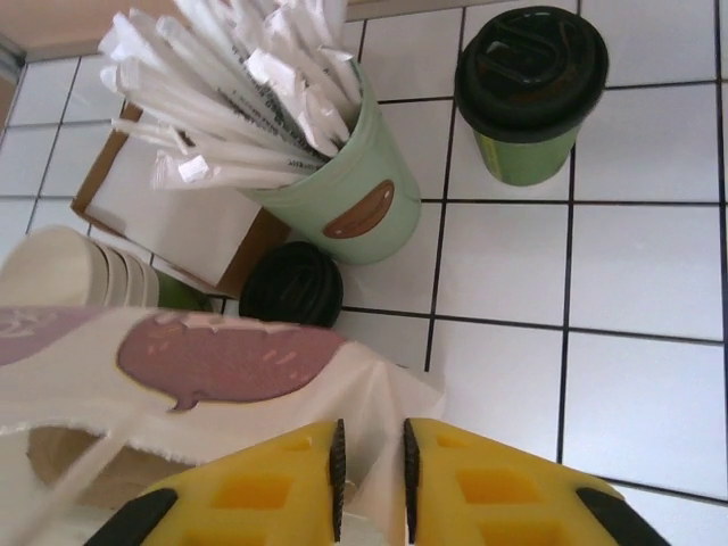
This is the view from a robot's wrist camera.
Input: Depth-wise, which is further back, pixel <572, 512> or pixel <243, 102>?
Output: pixel <243, 102>
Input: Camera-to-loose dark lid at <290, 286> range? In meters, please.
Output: roughly 0.387 metres
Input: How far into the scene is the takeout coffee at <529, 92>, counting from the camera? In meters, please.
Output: roughly 0.256 metres
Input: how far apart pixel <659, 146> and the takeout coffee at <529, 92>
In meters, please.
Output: roughly 0.157 metres
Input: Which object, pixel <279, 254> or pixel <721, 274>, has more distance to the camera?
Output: pixel <279, 254>
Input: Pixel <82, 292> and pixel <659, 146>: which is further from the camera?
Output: pixel <659, 146>
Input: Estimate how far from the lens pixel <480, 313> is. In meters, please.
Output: roughly 0.353 metres
